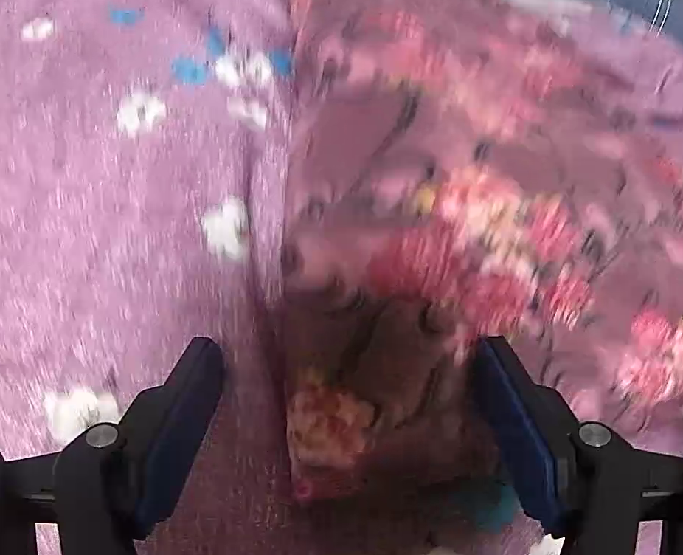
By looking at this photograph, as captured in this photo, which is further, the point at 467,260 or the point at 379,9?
the point at 379,9

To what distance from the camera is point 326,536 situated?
4.62 inches

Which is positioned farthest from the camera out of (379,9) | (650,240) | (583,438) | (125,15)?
(125,15)

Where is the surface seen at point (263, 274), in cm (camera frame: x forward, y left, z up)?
(14.2, 2.5, 0.1)

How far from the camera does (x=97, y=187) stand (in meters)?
0.150

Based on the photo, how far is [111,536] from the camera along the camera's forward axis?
0.174ft

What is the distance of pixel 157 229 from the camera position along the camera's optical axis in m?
0.146

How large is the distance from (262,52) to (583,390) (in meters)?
0.200

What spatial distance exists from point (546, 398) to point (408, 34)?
0.473 feet

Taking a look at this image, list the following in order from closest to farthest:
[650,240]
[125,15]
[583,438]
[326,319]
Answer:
1. [583,438]
2. [326,319]
3. [650,240]
4. [125,15]

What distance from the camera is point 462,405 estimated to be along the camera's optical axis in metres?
0.114

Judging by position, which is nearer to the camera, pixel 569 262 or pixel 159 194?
pixel 569 262

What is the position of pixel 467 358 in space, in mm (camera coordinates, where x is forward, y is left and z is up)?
(117, -33, -22)

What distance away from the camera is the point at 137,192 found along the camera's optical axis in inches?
5.96

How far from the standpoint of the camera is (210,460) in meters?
0.118

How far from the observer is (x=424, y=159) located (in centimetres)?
13.1

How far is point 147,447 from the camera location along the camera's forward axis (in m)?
0.074

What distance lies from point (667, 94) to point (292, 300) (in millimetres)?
376

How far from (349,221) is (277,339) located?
0.136 feet

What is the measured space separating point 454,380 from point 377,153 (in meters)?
0.070

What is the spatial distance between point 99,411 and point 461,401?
0.104m

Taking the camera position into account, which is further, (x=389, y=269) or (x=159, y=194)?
(x=159, y=194)

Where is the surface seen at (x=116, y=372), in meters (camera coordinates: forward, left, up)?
(0.125, 0.068, -0.030)
